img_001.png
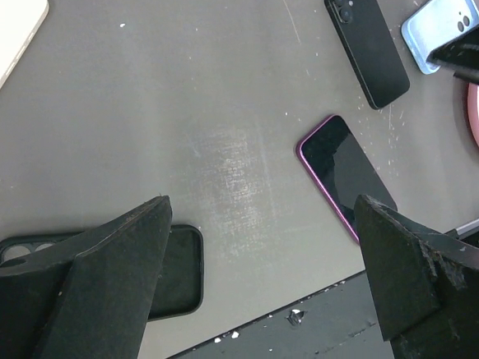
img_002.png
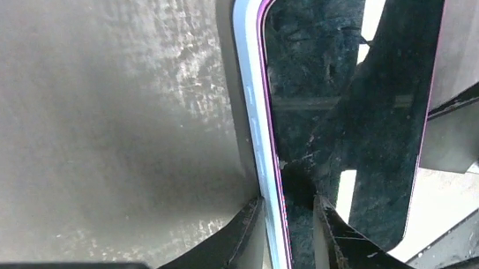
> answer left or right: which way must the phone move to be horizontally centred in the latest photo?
left
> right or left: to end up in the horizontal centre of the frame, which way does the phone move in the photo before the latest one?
left
